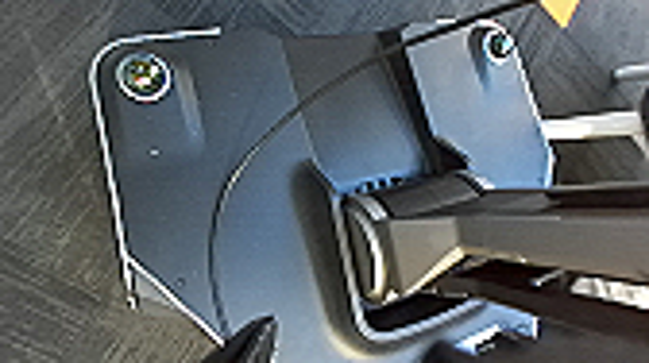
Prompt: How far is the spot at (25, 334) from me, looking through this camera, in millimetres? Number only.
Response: 555

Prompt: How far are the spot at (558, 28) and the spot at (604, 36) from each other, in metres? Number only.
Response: 0.201

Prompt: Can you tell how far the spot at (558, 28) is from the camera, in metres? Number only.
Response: 1.029

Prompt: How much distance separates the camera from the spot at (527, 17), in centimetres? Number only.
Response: 99.0

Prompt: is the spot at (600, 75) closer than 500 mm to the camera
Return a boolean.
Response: false

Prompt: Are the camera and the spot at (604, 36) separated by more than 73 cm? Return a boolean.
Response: true

